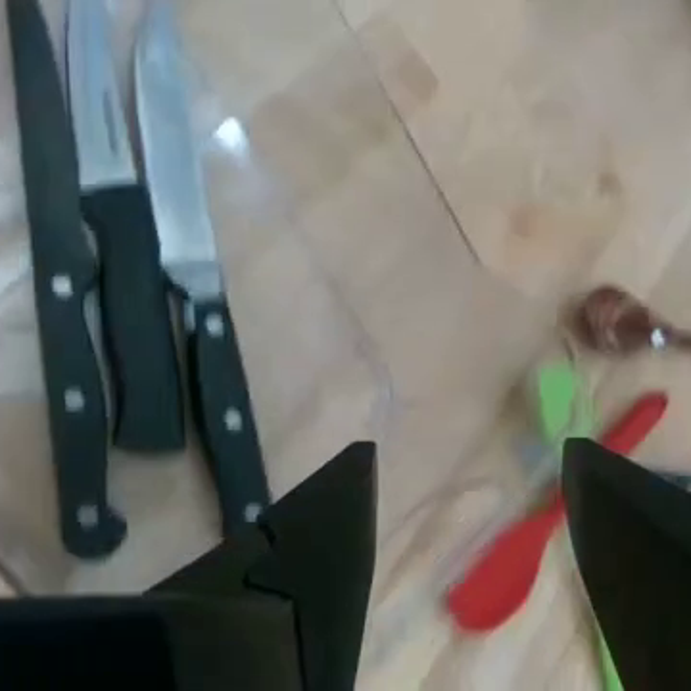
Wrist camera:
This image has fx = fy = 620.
After exchanging the two side halves of this picture, would the left half contain the handle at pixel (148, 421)?
no

Splitting the photo down the middle, which half would be wrong to throw away if the handle is needed, left or right?
left

